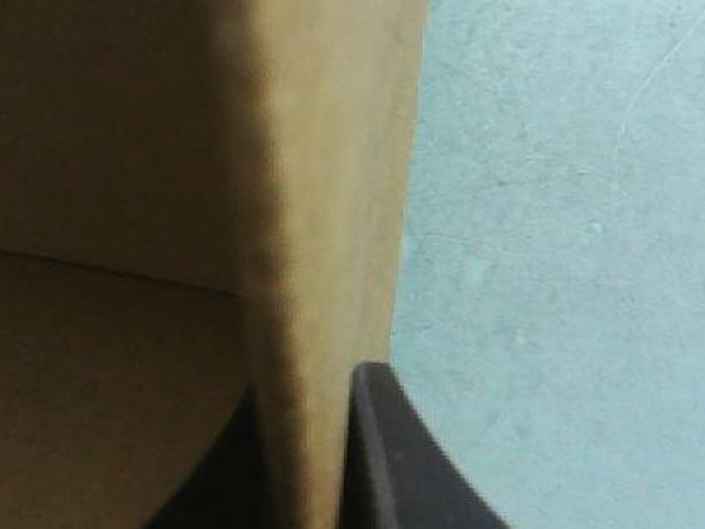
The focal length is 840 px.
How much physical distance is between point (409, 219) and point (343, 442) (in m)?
0.142

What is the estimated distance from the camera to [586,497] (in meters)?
0.196

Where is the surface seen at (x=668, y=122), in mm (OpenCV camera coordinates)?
(94, -43, 257)

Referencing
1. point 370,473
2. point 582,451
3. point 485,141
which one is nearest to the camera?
point 370,473

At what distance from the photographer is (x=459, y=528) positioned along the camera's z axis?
82 mm

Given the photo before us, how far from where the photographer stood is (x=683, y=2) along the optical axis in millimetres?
286

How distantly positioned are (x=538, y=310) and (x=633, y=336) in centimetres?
2.4

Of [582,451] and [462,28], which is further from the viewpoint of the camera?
[462,28]

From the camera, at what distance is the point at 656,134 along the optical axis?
0.835 feet

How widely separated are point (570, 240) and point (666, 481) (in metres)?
0.066

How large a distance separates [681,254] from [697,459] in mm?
57

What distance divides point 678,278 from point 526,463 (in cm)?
6.8

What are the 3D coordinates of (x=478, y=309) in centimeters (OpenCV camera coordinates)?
(3.2, 1.1, 22.2)

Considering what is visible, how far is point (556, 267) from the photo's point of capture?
229 millimetres

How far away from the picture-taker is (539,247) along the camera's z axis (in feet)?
0.762

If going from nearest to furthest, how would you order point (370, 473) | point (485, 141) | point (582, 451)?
point (370, 473) → point (582, 451) → point (485, 141)

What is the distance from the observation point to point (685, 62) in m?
0.270

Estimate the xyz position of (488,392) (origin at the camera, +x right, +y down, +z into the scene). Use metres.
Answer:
(0.033, 0.031, 0.209)

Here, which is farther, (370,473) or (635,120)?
(635,120)

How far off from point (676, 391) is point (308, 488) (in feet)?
0.488

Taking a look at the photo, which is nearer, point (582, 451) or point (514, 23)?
point (582, 451)

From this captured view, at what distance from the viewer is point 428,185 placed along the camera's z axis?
0.796ft

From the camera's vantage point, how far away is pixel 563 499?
196 mm
